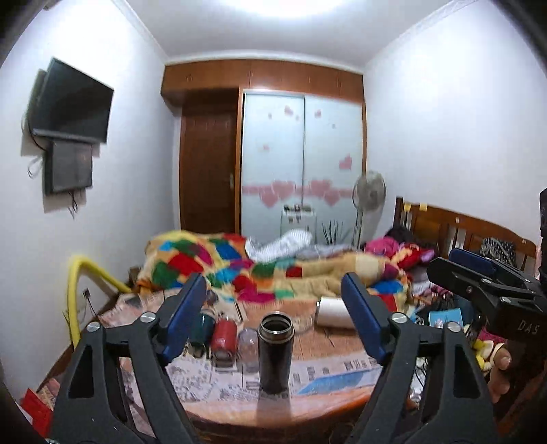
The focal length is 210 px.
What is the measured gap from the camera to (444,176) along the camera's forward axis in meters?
1.11

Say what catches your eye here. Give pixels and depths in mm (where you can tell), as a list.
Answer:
- dark cylindrical metal cup [275, 355]: 300 mm
- red cylindrical can [224, 336]: 443 mm
- round wooden table [318, 406]

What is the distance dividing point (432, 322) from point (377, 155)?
1.94 metres

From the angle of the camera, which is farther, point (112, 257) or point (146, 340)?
point (112, 257)

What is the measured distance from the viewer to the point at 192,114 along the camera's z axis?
264.3cm

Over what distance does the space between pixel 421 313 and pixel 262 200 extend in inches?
77.37

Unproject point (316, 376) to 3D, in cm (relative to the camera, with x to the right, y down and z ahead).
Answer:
(9.9, 36.0, 37.6)

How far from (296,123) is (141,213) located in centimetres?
198.2

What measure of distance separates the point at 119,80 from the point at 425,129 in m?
2.55

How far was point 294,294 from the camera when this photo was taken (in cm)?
88.9

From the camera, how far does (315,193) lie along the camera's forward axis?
2.41 metres

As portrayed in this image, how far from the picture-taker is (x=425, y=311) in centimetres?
74.7

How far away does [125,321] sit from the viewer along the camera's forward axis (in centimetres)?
53.7

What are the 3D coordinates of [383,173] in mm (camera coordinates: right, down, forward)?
(1183, -505, 2001)

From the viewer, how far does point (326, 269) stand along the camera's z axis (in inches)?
38.08

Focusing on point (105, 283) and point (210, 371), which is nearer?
point (210, 371)

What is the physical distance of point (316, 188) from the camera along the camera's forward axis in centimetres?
240.5
